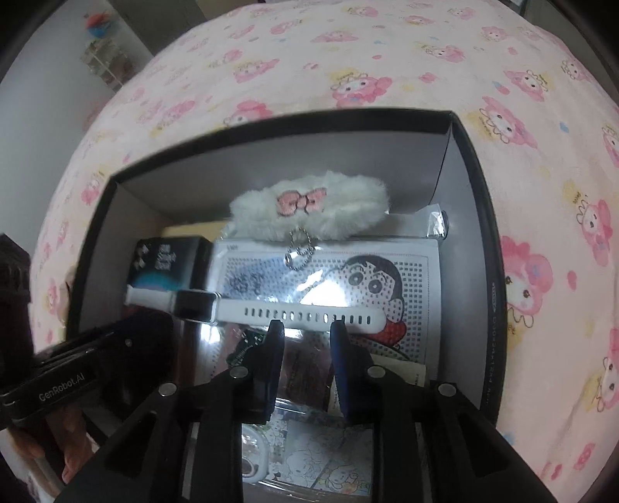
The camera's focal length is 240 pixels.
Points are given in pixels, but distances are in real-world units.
Prompt: The spot at pixel x=422, y=336 to the spot at pixel x=222, y=344, how far? Reply in plain English.
Response: They're about 126 mm apart.

Prompt: Depth comparison between the spot at pixel x=486, y=301 and the spot at pixel x=217, y=81: which is farther? Reply in plain English.
Response: The farther one is the spot at pixel x=217, y=81.

Prompt: How far off is the spot at pixel x=486, y=301 from the spot at pixel x=342, y=449? Reply in plain English.
Response: Around 111 mm.

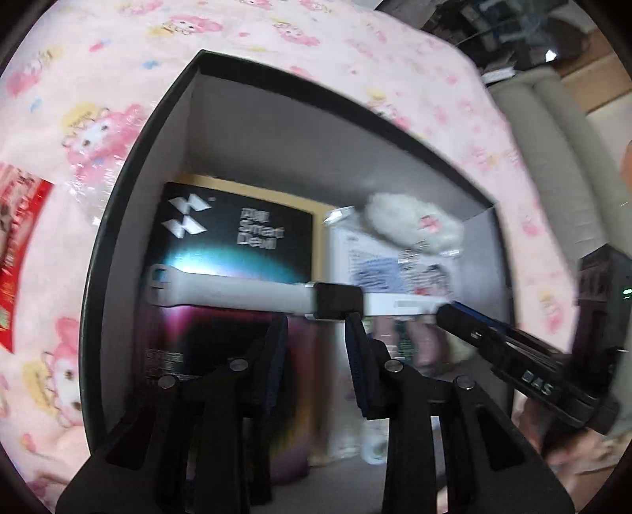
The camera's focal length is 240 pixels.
Prompt: The spot at pixel x=443, y=196 to the spot at pixel x=395, y=332, how far? Reply in plain English.
Response: They're about 133 mm apart.

Prompt: Depth comparison between the spot at pixel x=395, y=332 and the spot at pixel x=427, y=135: which is farther? Reply in plain English.
Response: The farther one is the spot at pixel x=427, y=135.

Prompt: How far off is the spot at pixel x=427, y=135 from the spot at pixel x=364, y=373? Reply in plain English.
Response: Around 404 mm.

